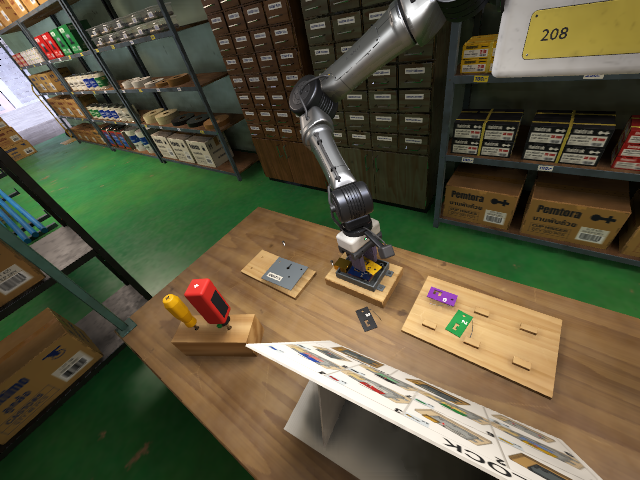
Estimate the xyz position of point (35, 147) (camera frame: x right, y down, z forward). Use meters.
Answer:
(-6.595, -2.144, 6.509)

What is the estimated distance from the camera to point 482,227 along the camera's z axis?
6.002 feet

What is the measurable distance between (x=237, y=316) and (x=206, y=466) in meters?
1.07

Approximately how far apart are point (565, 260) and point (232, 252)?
1.87m

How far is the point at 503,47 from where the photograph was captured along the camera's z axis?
20.13 inches

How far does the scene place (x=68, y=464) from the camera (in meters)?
1.38

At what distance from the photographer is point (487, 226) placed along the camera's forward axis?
1.82m

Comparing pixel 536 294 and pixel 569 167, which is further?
pixel 569 167

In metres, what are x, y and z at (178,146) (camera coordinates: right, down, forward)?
(-1.784, -1.179, 3.541)

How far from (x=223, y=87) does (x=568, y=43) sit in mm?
3223

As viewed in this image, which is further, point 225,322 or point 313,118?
point 313,118

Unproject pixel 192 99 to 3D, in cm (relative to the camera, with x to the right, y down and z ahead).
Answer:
(-157.7, -173.8, 347.3)

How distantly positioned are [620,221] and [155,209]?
147.81 inches

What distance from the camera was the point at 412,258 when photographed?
2.549ft

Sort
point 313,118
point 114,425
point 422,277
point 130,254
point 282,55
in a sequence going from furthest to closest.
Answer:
point 130,254
point 282,55
point 114,425
point 422,277
point 313,118

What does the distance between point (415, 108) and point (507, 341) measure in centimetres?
150.5

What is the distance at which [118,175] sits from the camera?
411.7 centimetres

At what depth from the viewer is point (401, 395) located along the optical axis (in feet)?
1.27

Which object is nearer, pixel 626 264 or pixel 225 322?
pixel 225 322

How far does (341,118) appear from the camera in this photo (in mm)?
2015

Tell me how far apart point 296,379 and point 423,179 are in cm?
171.9

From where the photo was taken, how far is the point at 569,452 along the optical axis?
38.6 cm

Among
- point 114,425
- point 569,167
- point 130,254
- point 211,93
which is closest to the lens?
point 569,167
